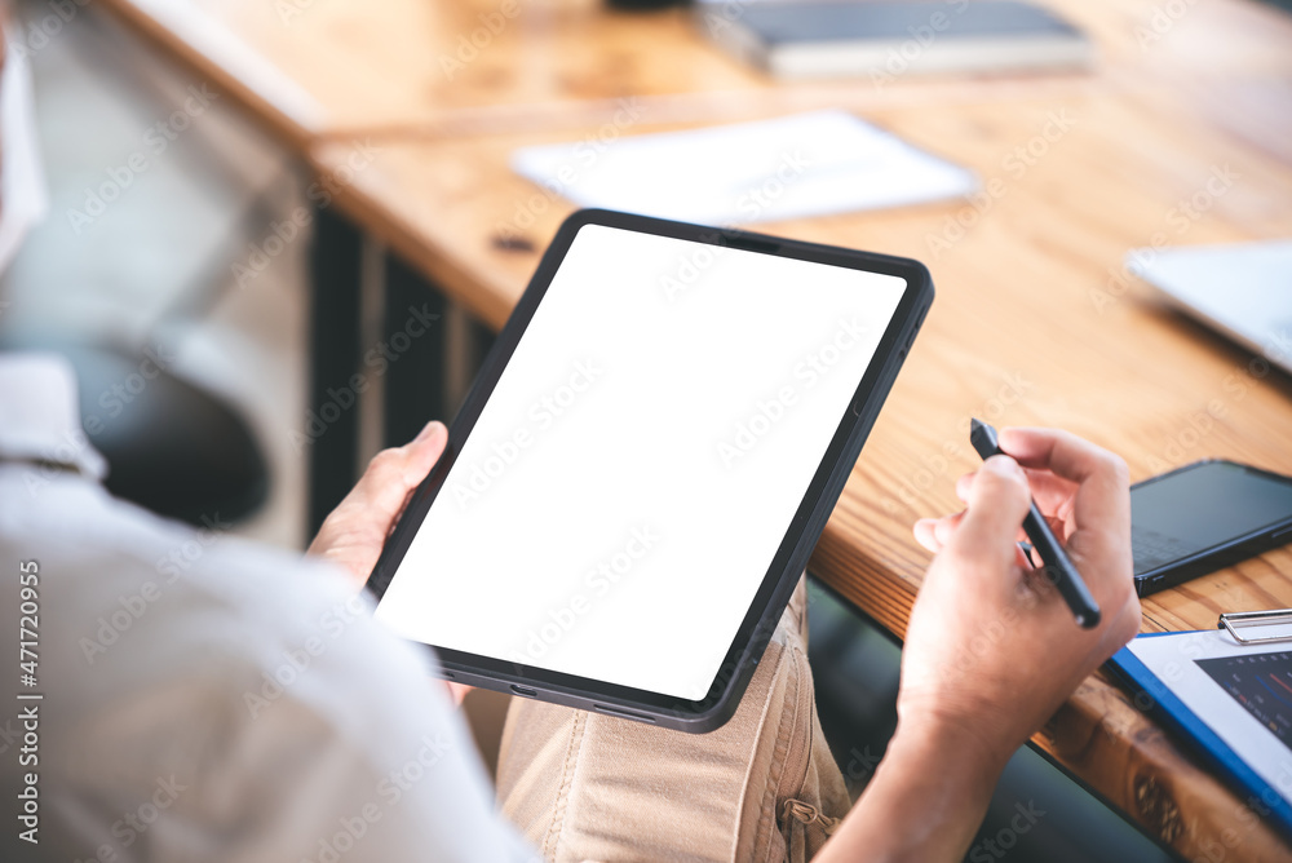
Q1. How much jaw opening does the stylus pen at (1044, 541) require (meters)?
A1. 0.009 m

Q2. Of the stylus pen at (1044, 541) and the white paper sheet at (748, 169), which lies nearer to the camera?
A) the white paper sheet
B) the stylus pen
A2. B)

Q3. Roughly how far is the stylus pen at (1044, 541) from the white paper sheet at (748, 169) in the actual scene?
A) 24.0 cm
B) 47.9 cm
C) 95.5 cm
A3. B)

